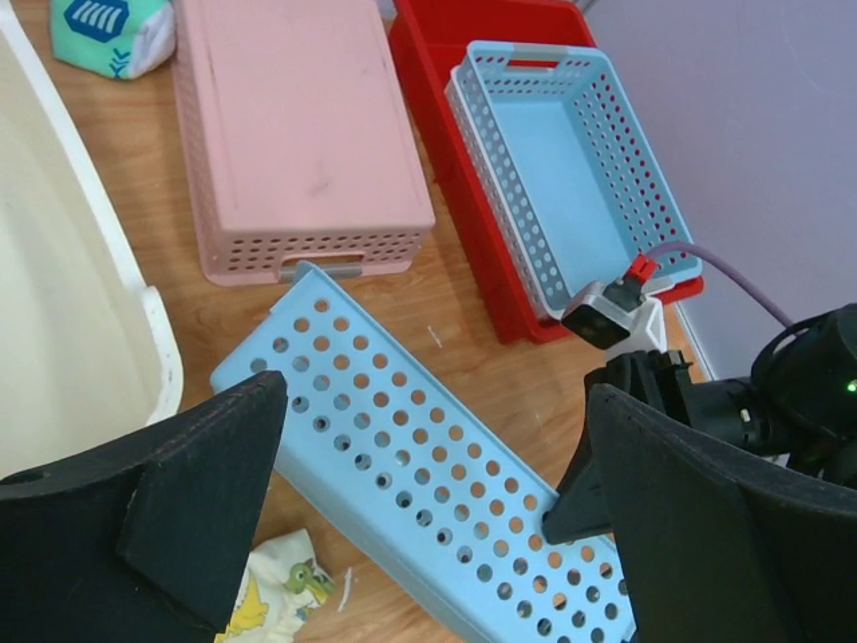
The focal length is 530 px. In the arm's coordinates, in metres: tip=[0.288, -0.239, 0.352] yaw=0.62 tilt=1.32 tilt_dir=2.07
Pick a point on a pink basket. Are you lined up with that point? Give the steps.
Pink basket: at (301, 160)
Going straight down, the gripper lands at: (318, 460)
Error right in the image ≈ -0.021 m
Error up in the image ≈ 0.265 m
Image right, in the arm's axes = (cos(yaw), sin(yaw)) = (cos(0.62), sin(0.62)) = (0.814, 0.581)
Image up, in the arm's axes = (-sin(yaw), cos(yaw)) = (-0.581, 0.814)
Move = error right × image right + error up × image up = -0.021 × (0.814, 0.581) + 0.265 × (-0.581, 0.814) = (-0.171, 0.204) m
Goal = tip + move = (0.288, -0.239) + (-0.171, 0.204) = (0.117, -0.035) m
Length of the move = √((-0.171)² + 0.204²) = 0.266 m
Lined up (within 0.02 m)? 0.266 ≥ 0.02, so no
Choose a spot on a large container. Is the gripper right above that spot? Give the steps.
Large container: at (90, 367)
Going straight down, the gripper lands at: (318, 460)
Error right in the image ≈ -0.145 m
Error up in the image ≈ 0.084 m
Image right, in the arm's axes = (cos(yaw), sin(yaw)) = (cos(0.62), sin(0.62)) = (0.814, 0.581)
Image up, in the arm's axes = (-sin(yaw), cos(yaw)) = (-0.581, 0.814)
Move = error right × image right + error up × image up = -0.145 × (0.814, 0.581) + 0.084 × (-0.581, 0.814) = (-0.167, -0.016) m
Goal = tip + move = (0.288, -0.239) + (-0.167, -0.016) = (0.121, -0.255) m
Length of the move = √((-0.167)² + (-0.016)²) = 0.168 m
Lined up (within 0.02 m)? 0.168 ≥ 0.02, so no
